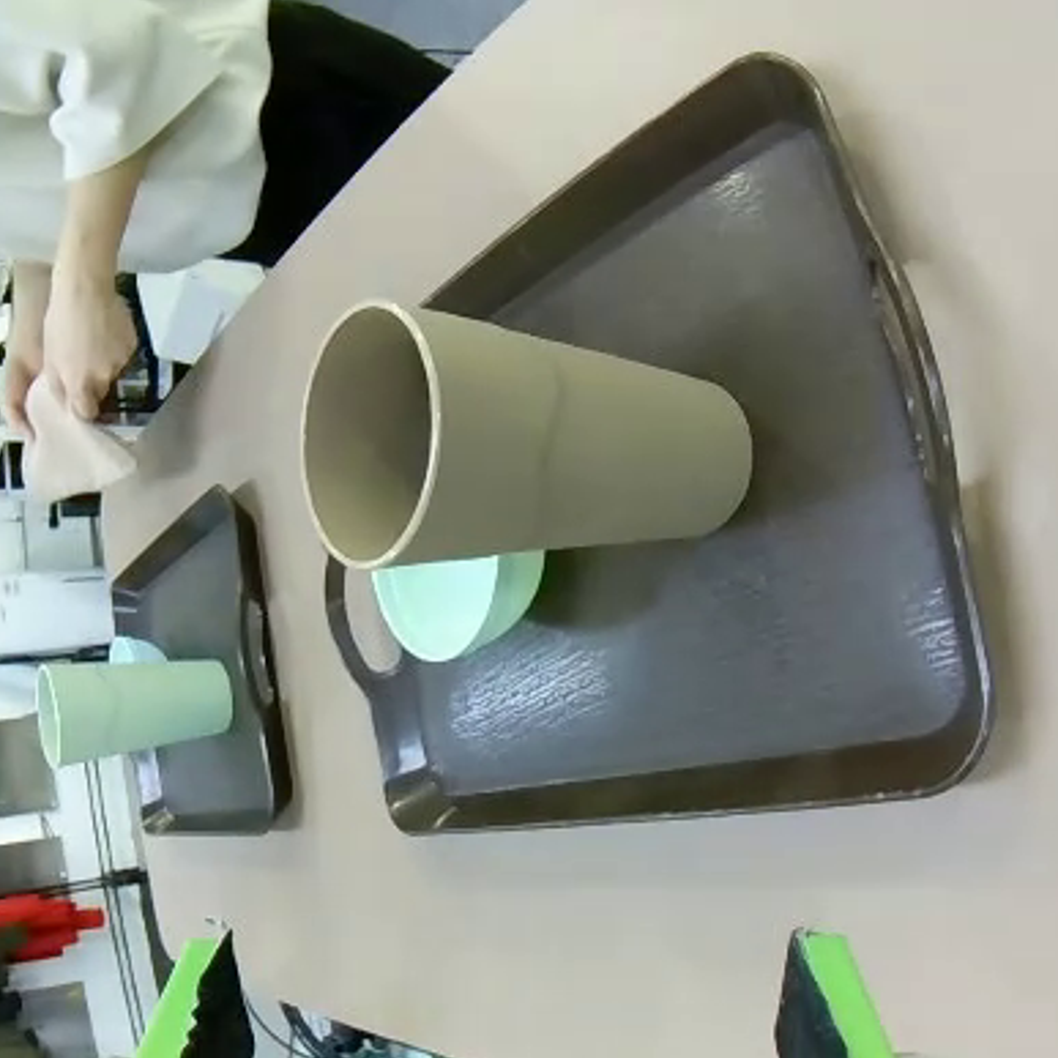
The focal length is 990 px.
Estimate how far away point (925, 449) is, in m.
0.311
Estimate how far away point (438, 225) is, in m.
0.536
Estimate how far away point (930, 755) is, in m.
0.319
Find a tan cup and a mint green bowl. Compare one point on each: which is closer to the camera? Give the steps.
Tan cup: pixel (531, 468), depth: about 30.0 cm
Mint green bowl: pixel (457, 600), depth: about 46.2 cm
Compare the depths: 30.0 < 46.2
Closer: tan cup
